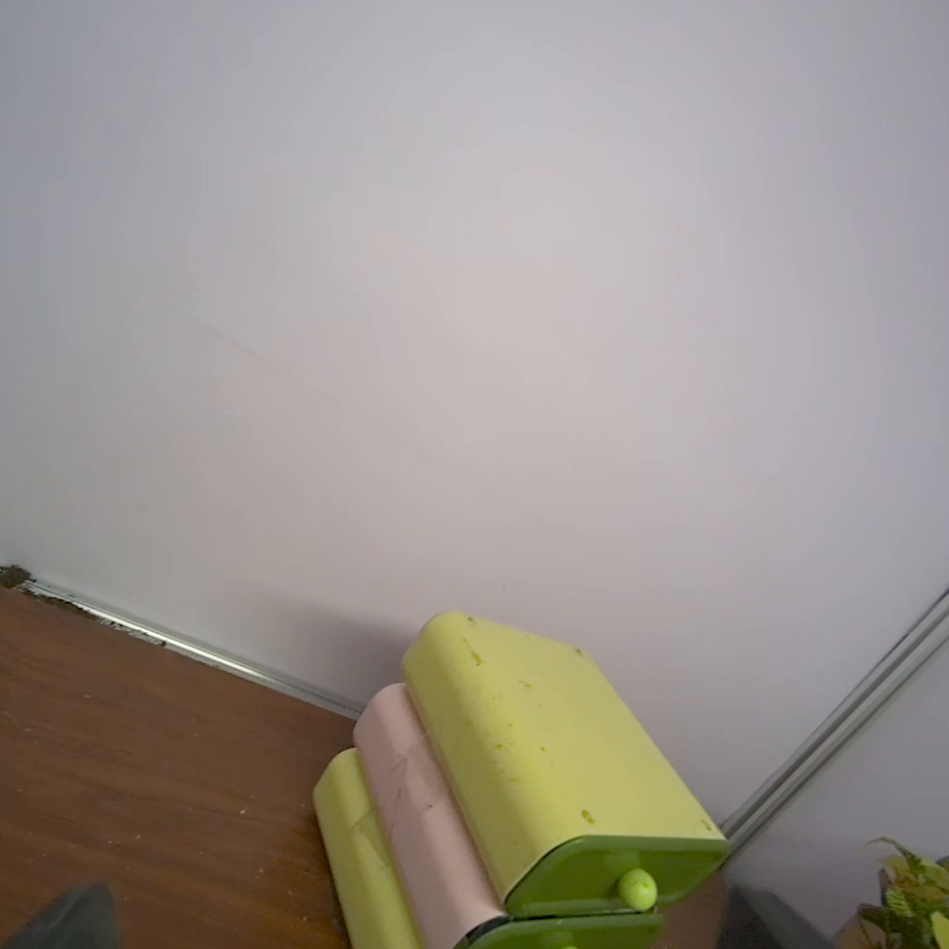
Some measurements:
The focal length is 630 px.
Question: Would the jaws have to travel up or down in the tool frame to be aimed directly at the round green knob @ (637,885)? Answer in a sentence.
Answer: To aim directly at the round green knob @ (637,885), the end effector must shift, in its own frame, down.

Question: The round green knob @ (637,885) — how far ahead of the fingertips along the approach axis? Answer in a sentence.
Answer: The approach depth from the fingertips to the round green knob @ (637,885) is about 20.4 cm.

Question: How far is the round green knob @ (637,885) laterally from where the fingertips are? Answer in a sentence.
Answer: With respect to the gripper tips, the lateral displacement of the round green knob @ (637,885) is 14.9 cm to the right.

